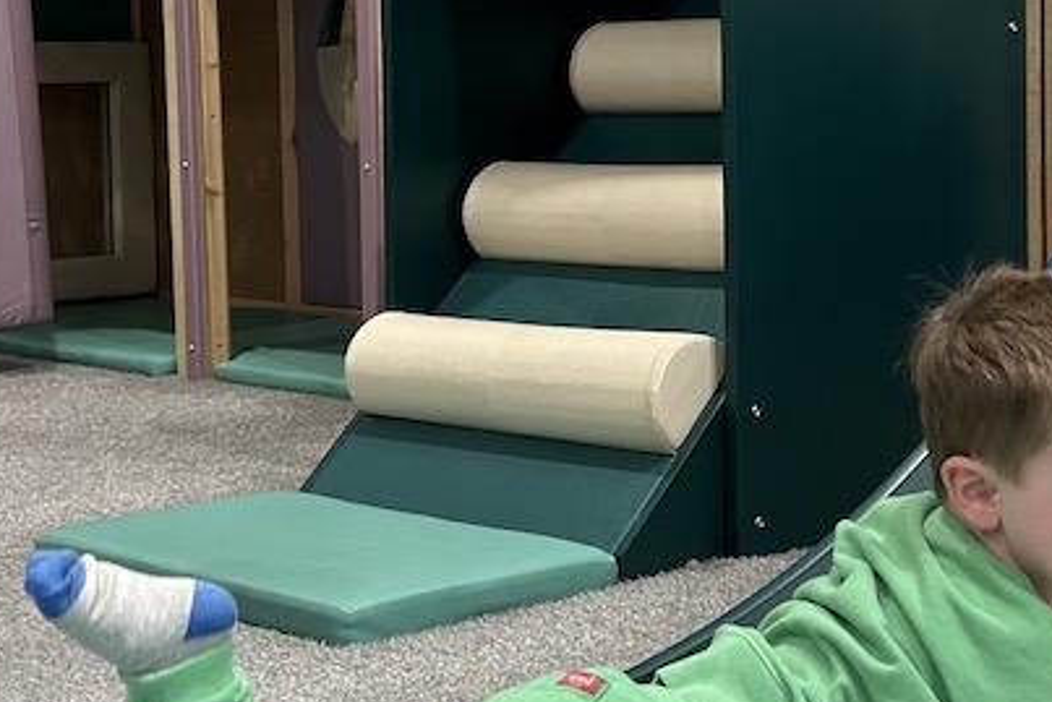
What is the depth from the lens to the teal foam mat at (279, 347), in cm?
595.1
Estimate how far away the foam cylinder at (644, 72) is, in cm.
385.9
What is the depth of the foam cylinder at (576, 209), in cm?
370.1
